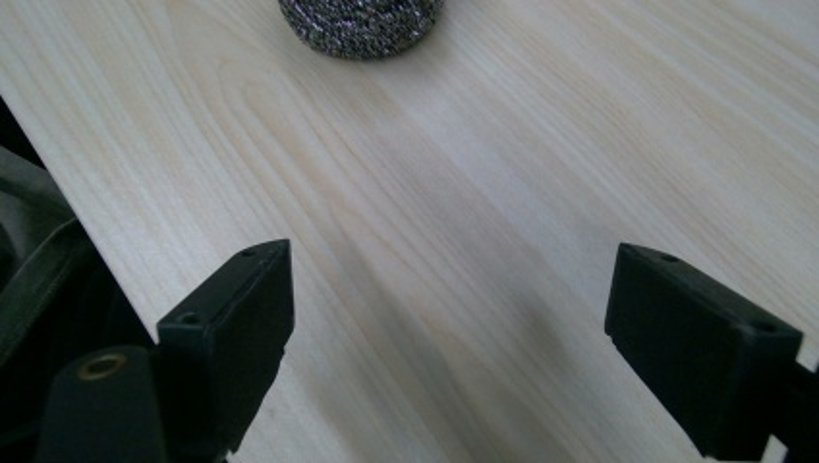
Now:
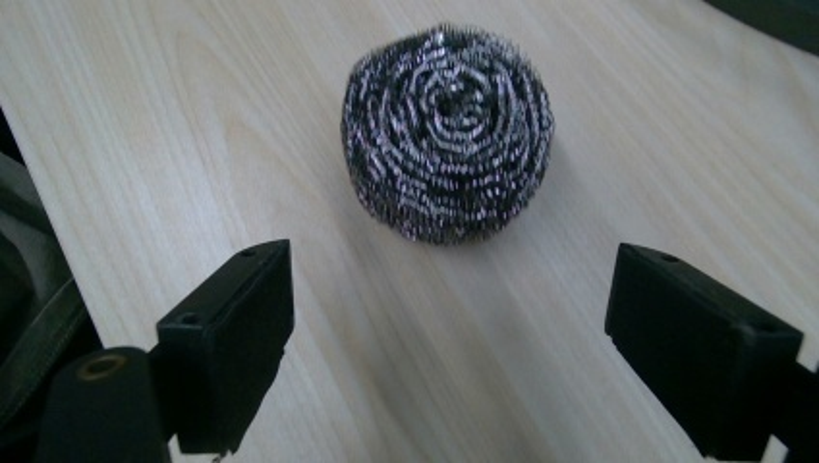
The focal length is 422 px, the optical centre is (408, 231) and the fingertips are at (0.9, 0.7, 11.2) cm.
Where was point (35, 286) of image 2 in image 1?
[15, 248]
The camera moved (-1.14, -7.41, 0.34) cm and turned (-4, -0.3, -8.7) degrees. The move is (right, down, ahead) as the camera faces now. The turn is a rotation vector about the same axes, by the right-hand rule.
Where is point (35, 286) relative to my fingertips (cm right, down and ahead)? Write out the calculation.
Same point in image 1: (15, 248)
Lens distortion: small
Without the rotation = (15, 248) rotated by (4, 0.3, 8.7) degrees = (22, 159)
Shift in y = 159 - 286 = -127 px
Pixels from centre = 159 - 231 = -72 px
Depth = (focal length * move down - pixels from centre * move ahead) / shift = (422 * (-7.41) - (-72) * 0.34) / (-127) = (-3127.02 - (-24.48)) / (-127) = -3102.54 / (-127) = 24.4 cm
Right of the camera ≈ -21.8 cm
Down from the camera ≈ 3.3 cm
Offset = (right, down, depth) - fingertips = (-21.8, 3.3, 24.4) - (0.9, 0.7, 11.2) = (-22.7, 2.6, 13.2) cm
Would the fingertips close on that exact spot? no
